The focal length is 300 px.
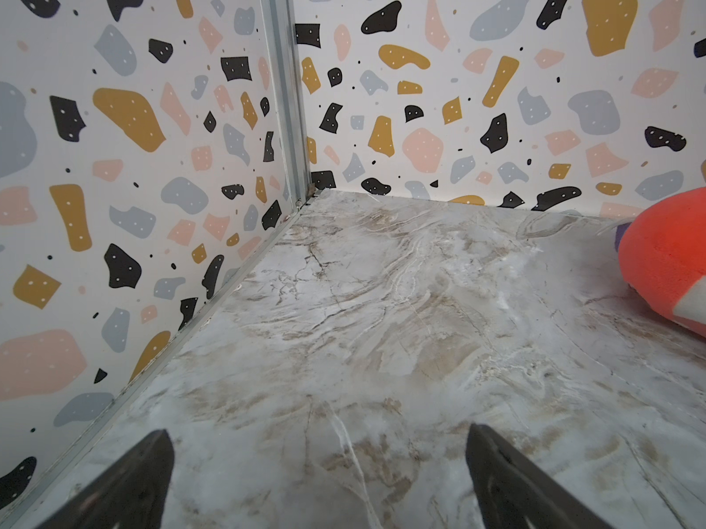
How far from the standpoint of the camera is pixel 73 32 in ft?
0.676

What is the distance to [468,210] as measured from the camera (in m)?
0.428

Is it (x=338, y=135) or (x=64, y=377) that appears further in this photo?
(x=338, y=135)

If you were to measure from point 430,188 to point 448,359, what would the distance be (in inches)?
12.05

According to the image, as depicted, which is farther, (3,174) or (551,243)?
(551,243)

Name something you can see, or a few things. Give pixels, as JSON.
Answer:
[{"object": "orange whale toy", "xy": [692, 260]}]

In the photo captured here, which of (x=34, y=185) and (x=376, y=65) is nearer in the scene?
(x=34, y=185)

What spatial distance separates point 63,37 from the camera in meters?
0.201

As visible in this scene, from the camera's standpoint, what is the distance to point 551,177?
0.434 metres

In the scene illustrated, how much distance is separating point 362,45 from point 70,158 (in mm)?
359

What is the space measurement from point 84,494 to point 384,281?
0.276 metres

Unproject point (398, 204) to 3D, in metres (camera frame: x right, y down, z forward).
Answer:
(0.064, -0.081, 0.451)

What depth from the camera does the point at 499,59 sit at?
38.4cm

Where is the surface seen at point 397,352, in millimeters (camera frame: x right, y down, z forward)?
(35, 68, 248)

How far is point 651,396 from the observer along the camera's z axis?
22.0 cm

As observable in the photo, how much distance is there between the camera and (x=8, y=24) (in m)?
0.174

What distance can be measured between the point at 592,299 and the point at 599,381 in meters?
0.089

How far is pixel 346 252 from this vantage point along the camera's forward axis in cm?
35.9
